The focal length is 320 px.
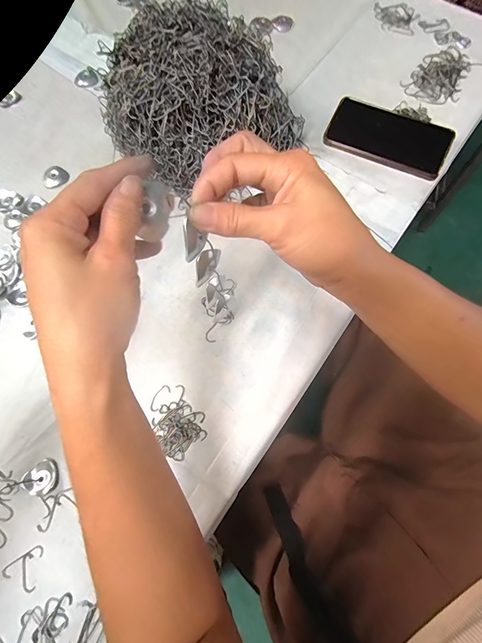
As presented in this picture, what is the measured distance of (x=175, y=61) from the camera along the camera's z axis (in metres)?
0.372

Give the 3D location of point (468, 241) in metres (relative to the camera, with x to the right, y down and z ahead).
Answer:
(0.900, -0.315, 1.270)

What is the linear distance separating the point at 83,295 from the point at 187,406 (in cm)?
25.0

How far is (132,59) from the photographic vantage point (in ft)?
1.274

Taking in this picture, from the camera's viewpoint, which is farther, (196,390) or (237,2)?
(237,2)

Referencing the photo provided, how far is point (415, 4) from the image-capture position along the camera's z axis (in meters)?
0.547

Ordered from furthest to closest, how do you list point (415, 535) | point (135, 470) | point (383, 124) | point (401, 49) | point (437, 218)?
point (437, 218) > point (401, 49) > point (383, 124) > point (415, 535) > point (135, 470)

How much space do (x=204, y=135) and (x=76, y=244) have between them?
0.315m

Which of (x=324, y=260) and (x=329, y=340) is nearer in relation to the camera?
(x=324, y=260)

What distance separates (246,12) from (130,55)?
326 mm

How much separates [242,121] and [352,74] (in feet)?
0.857

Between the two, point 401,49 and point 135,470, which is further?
point 401,49

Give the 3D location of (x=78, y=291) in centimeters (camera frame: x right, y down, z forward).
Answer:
(-7.6, -1.4, 15.1)

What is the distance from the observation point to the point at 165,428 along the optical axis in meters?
0.366

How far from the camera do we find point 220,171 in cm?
19.0

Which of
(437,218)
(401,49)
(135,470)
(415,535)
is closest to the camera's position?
(135,470)

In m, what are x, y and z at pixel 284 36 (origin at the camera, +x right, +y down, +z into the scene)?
(0.073, -0.479, 0.541)

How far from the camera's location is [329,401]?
0.522m

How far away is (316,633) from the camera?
0.313 meters

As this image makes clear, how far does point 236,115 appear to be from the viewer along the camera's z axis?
391mm

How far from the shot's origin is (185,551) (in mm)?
205

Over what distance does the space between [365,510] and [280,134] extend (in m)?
0.491

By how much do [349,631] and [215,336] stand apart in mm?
315
